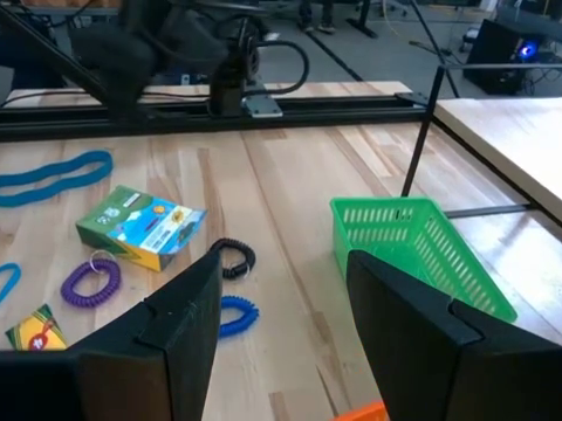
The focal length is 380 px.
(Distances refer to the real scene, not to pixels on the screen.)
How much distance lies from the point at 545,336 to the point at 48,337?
421 mm

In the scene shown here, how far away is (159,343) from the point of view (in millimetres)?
58

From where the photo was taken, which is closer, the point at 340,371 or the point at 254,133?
the point at 340,371

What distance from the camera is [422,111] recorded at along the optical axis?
2.206 feet

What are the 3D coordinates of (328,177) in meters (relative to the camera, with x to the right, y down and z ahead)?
(0.063, -0.045, 0.523)

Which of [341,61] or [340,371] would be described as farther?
[341,61]

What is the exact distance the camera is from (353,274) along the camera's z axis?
103 mm

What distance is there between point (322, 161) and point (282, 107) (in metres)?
0.149

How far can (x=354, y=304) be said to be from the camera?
0.335 feet

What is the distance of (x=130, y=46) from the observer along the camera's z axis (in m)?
0.327

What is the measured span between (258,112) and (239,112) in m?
0.031

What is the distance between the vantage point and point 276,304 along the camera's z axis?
35.1cm

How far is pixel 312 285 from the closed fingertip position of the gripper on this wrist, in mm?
271

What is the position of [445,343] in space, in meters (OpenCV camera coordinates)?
(0.027, 0.022, 0.064)

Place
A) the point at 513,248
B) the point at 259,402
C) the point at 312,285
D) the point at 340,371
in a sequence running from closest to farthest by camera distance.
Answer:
the point at 259,402 → the point at 340,371 → the point at 312,285 → the point at 513,248

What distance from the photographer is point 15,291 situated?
328 mm

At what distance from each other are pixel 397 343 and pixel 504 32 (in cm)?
361.9

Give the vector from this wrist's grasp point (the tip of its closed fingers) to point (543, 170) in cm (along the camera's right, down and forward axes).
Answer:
(19.4, -4.9, 18.8)

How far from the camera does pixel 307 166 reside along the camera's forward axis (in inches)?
21.21

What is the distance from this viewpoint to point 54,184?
17.48 inches

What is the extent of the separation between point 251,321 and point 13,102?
565 millimetres

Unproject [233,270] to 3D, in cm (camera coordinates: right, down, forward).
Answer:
(-4.6, 5.8, 36.6)

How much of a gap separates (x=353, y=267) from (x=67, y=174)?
18.55 inches

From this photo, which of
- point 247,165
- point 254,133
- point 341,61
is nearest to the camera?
point 247,165

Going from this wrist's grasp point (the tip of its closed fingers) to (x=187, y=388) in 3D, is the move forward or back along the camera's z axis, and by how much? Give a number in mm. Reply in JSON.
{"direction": "back", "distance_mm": 39}

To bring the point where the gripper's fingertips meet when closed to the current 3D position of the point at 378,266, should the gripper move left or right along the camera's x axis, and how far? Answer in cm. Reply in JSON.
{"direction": "right", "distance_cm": 2.0}

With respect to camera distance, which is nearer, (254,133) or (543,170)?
(543,170)
